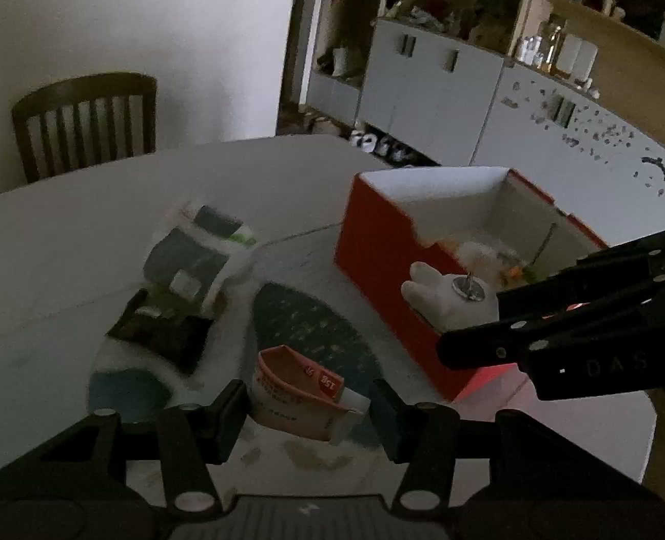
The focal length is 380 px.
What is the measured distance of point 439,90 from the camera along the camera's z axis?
1.984 meters

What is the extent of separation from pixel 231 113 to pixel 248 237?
111.0cm

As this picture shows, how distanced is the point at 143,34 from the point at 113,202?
0.753m

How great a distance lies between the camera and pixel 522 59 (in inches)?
63.35

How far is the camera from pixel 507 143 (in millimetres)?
1806

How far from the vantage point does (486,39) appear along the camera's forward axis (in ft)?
5.874

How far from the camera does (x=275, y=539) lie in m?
0.052

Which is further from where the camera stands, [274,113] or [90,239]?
[274,113]

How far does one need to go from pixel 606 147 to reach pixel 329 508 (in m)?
1.957

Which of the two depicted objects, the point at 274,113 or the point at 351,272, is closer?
the point at 351,272

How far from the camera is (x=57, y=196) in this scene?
422 millimetres

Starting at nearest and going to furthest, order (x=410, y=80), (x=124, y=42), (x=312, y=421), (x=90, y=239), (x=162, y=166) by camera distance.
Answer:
(x=312, y=421), (x=90, y=239), (x=162, y=166), (x=124, y=42), (x=410, y=80)

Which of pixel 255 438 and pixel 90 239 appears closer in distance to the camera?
pixel 255 438

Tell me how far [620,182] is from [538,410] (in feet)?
5.488

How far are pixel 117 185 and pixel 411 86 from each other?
206.2 cm

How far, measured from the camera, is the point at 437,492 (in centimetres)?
6.2

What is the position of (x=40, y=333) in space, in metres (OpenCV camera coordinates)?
(-0.254, 0.049, 0.269)

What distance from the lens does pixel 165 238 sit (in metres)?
0.326

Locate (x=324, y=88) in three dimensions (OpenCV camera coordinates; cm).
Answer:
(-4.6, -133.1, 264.1)

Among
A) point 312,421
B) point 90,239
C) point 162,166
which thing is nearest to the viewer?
point 312,421

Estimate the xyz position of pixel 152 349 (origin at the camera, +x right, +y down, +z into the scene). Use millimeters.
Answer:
(-138, 59, 274)

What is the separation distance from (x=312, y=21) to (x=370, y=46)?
0.457 m

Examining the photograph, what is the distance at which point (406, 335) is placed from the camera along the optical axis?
13.22 inches
